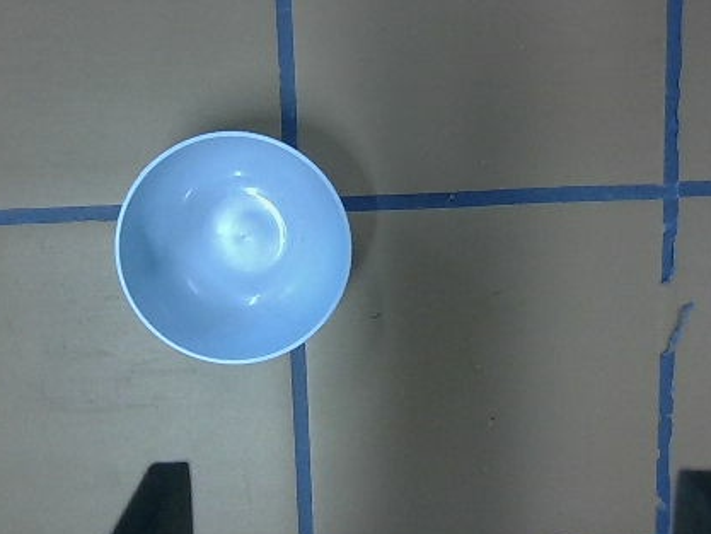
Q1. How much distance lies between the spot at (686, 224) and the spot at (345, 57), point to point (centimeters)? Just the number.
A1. 24.1

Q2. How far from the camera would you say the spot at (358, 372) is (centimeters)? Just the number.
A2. 52.4

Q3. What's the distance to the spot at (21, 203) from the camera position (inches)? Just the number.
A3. 19.7

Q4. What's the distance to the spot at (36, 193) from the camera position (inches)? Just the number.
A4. 19.6

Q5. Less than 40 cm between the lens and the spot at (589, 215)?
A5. Nope.

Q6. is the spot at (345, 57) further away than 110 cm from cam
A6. Nope.

